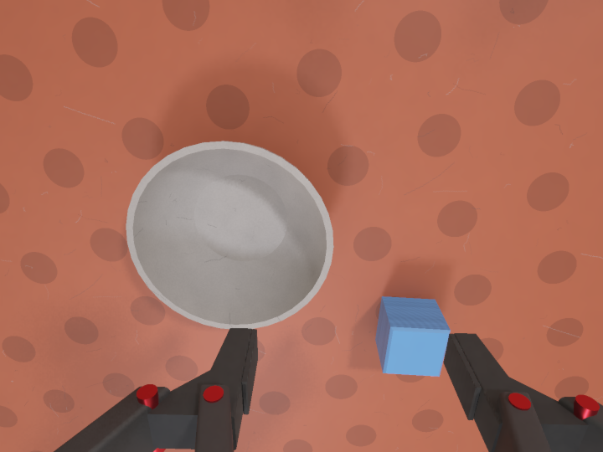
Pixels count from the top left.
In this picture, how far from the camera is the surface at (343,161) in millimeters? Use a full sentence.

In camera coordinates, the surface at (343,161) has a depth of 196 mm.

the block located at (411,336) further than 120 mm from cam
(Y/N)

Y

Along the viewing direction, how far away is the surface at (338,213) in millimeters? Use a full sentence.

The surface at (338,213) sits 206 mm from the camera.

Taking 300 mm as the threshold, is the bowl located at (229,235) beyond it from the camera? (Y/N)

N

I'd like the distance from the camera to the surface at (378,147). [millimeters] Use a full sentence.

From the viewpoint of this photo, the surface at (378,147) is 193 mm away.

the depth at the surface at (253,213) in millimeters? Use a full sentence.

In this image, the depth of the surface at (253,213) is roughly 203 mm.

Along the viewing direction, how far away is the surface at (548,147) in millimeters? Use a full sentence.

The camera is separated from the surface at (548,147) by 190 mm.

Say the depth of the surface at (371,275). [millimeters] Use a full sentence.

In camera coordinates, the surface at (371,275) has a depth of 220 mm.

